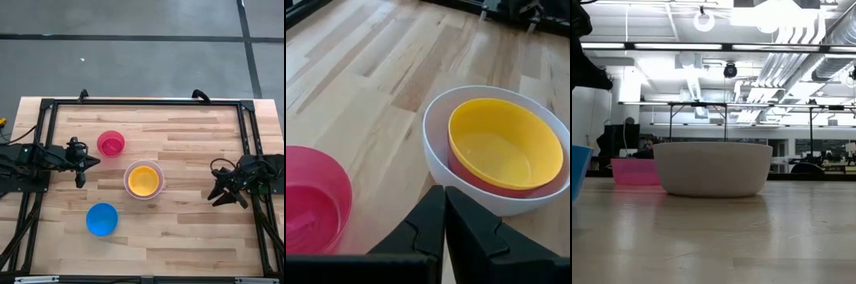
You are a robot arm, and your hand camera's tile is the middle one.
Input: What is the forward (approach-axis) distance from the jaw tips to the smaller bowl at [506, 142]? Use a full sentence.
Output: The remaining forward travel before the fingers are even with the smaller bowl at [506, 142] is 23.4 cm.
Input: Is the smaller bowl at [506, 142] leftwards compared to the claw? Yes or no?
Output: No
